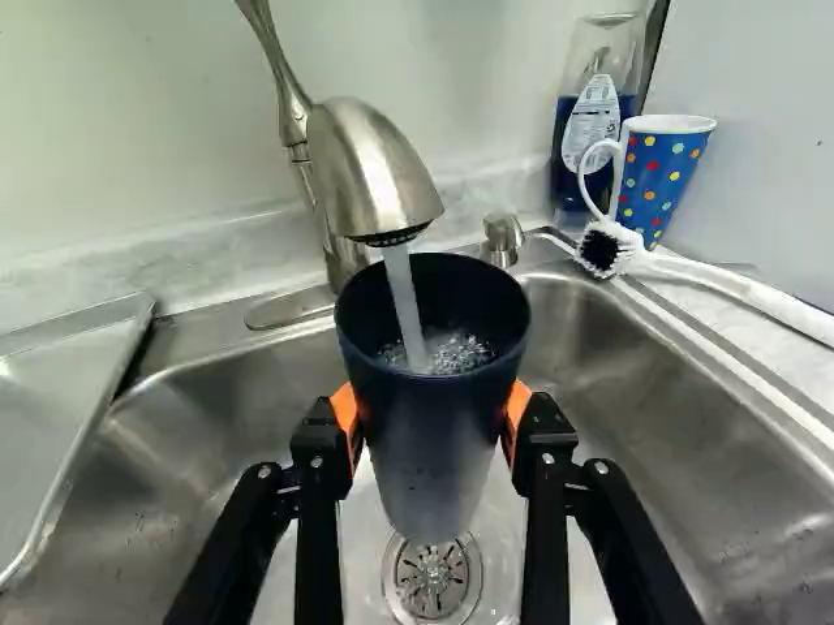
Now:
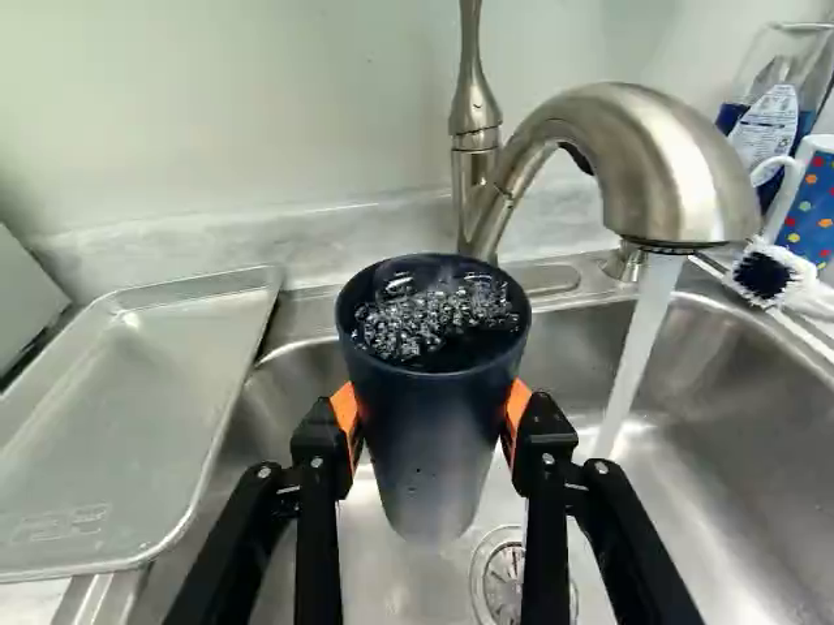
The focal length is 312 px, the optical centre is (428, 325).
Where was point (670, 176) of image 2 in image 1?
[362, 178]
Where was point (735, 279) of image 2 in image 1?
[581, 255]
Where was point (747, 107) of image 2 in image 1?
[576, 98]
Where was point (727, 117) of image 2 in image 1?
[564, 110]
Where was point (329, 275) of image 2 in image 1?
[210, 295]
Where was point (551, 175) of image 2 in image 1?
hidden
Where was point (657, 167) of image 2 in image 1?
[353, 171]
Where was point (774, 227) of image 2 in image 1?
[614, 204]
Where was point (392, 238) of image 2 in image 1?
[272, 251]
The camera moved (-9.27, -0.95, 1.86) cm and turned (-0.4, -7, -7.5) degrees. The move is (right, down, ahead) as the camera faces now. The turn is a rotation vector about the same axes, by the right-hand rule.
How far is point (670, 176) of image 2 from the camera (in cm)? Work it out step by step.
Same point in image 1: (362, 178)
Lens distortion: small
Without the rotation = (362, 178) rotated by (0.4, 7, 7.5) degrees = (420, 173)
Shift in x = 420 − 670 = -250 px
Pixels from centre = 420 − 428 = -8 px
Depth = (focal length × move right − pixels from centre × move ahead) ÷ shift = (312 × (-9.27) − (-8) × 1.86) ÷ (-250) = (-2892.24 − (-14.88)) ÷ (-250) = -2877.36 ÷ (-250) = 11.5 cm
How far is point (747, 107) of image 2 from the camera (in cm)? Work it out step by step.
Same point in image 1: (576, 98)
Lens distortion: too large to triangulate
Estimated depth ≈ 32.6 cm
